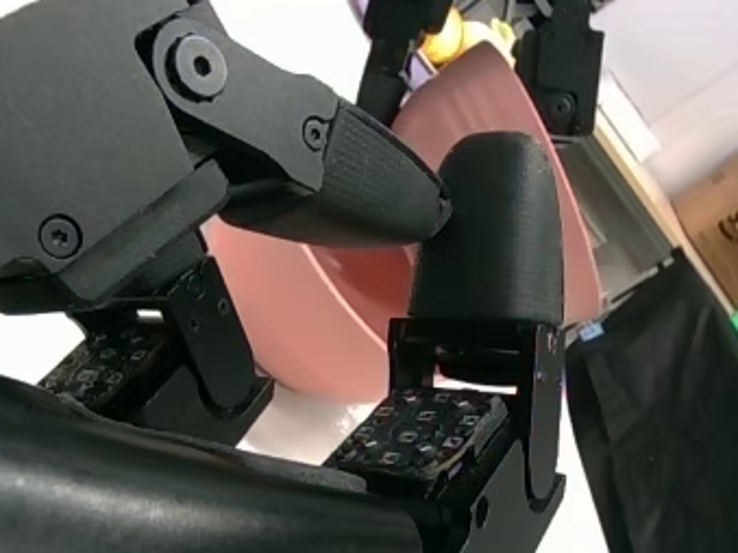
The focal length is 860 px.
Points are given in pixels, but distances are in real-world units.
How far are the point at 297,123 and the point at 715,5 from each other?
2.236 meters

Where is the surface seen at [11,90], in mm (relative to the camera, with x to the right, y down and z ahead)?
(-30, -16, 76)

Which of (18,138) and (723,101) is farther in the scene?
(723,101)

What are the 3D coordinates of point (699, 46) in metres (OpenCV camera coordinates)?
(0.825, -0.573, 2.108)

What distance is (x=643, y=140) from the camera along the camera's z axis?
2073mm

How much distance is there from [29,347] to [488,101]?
0.184 metres

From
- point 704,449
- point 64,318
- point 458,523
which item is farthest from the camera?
point 704,449

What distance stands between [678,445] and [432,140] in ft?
2.521

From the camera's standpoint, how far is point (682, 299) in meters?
1.105

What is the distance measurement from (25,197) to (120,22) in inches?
0.77

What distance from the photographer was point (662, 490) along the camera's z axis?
3.142 feet

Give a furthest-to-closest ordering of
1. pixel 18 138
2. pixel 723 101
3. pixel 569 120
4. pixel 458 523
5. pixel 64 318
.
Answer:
pixel 723 101 > pixel 569 120 > pixel 64 318 > pixel 458 523 > pixel 18 138

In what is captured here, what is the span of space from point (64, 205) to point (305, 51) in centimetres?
55.7

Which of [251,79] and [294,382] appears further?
[294,382]

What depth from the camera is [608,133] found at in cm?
185.9

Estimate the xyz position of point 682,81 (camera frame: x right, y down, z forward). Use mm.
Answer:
(795, -495, 2147)

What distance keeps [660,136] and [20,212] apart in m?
2.303

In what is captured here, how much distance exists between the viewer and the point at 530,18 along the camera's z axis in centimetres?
33.3

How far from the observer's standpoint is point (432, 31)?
0.355 meters

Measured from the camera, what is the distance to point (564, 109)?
1.076 ft

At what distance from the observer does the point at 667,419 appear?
1011 mm

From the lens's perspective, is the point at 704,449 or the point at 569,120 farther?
the point at 704,449

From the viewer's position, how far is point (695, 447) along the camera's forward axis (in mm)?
966
